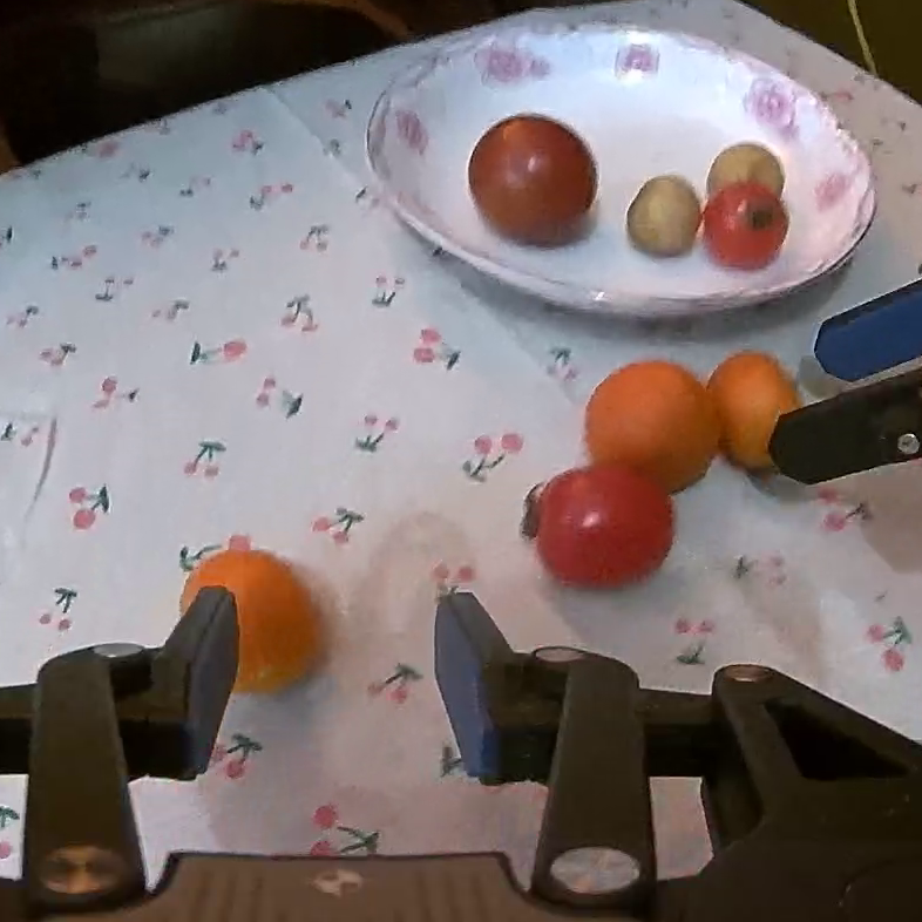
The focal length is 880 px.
<question>Using clock directions with 12 straight ahead, is the cherry-print cloth located at x=49, y=414 nearer 3 o'clock or 9 o'clock for someone in front of the camera facing it?</question>
<answer>3 o'clock</answer>
<question>To spot the white floral plate located at x=833, y=144 near the beginning of an edge-to-edge sweep of the photo, should the sweep begin at the right or left edge?</question>
<answer>right</answer>
<question>Moving the white floral plate located at x=833, y=144 away from the photo's centre by pushing: which side is the pusher on, left or right?</question>
<answer>left</answer>
